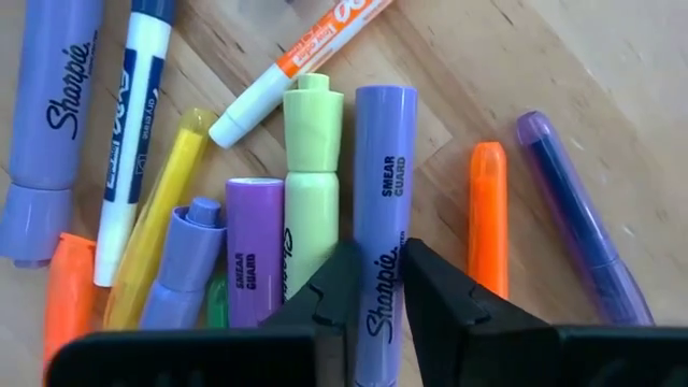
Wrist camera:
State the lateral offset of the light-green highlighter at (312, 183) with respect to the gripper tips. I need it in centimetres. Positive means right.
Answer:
-1.9
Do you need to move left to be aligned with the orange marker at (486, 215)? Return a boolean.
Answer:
false
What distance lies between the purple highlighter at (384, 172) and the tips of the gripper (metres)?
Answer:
0.036
